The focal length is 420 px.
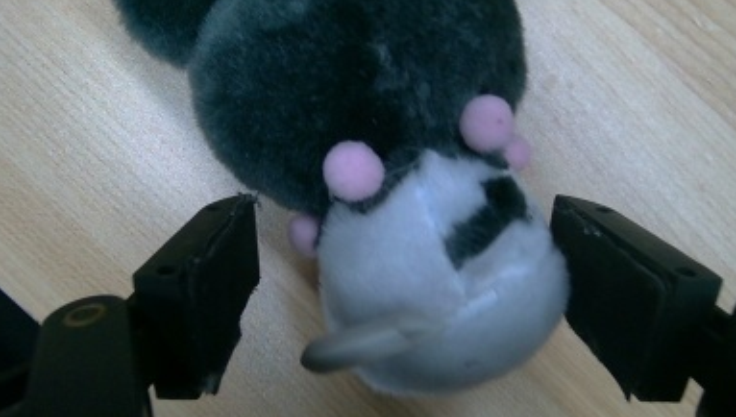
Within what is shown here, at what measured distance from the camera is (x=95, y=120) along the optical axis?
4.80 inches

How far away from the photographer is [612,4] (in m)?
0.115

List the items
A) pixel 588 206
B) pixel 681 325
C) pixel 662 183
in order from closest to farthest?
1. pixel 681 325
2. pixel 588 206
3. pixel 662 183

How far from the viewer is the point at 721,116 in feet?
0.382

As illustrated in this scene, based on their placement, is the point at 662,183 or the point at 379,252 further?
the point at 662,183

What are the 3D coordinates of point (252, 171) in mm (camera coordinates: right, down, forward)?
(-23, -7, 82)

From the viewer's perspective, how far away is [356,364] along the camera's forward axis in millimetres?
68

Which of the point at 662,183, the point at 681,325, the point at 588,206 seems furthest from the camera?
the point at 662,183

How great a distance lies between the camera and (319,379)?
126 millimetres

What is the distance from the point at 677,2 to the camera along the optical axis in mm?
115

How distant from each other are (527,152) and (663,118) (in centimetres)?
5.2

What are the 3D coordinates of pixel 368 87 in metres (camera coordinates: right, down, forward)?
(0.000, -0.021, 0.073)

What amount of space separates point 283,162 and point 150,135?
66 millimetres

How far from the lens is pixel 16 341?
0.136 metres

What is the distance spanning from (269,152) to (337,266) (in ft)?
0.081

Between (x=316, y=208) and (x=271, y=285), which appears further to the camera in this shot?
(x=271, y=285)

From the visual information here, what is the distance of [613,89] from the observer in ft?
0.383

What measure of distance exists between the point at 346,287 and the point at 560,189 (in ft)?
0.251

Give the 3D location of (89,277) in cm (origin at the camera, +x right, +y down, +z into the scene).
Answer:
(-8.4, 2.1, 12.5)

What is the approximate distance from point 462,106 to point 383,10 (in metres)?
0.022

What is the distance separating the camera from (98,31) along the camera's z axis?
0.120 metres

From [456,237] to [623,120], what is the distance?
8.0cm
